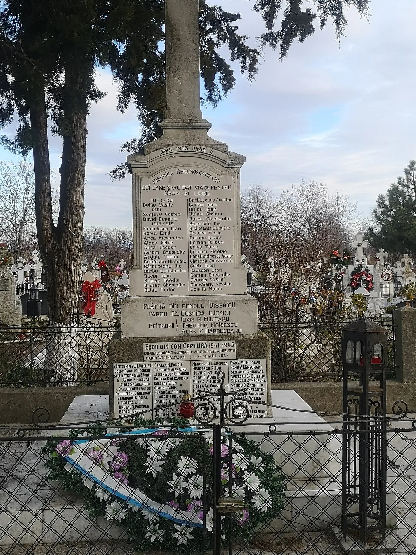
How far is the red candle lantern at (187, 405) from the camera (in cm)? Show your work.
Edges: (186, 390), (186, 417)
Actual span ≈ 24.9 cm
Span in the image = 417 - 390 = 27 px
Focal length ≈ 610 px
Distance from the camera = focal length × actual span / span in the image = 610 × 24.9 / 27 = 562.6 cm
